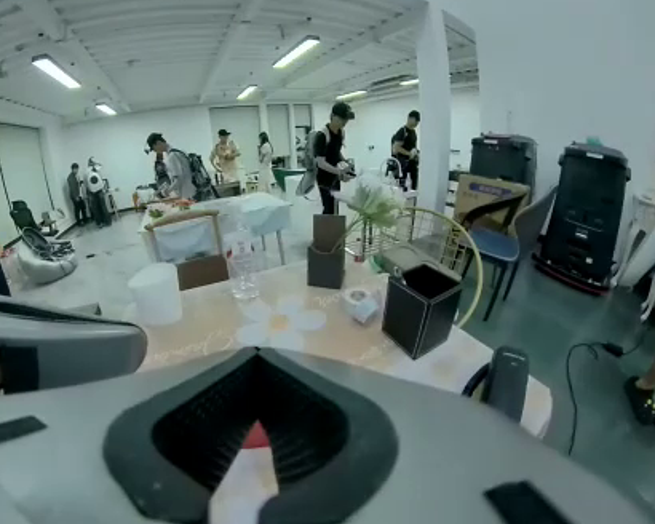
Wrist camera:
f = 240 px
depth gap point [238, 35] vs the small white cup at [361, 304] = 1.444 m
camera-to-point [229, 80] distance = 3.524 m
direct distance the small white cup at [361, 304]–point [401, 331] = 0.087 m
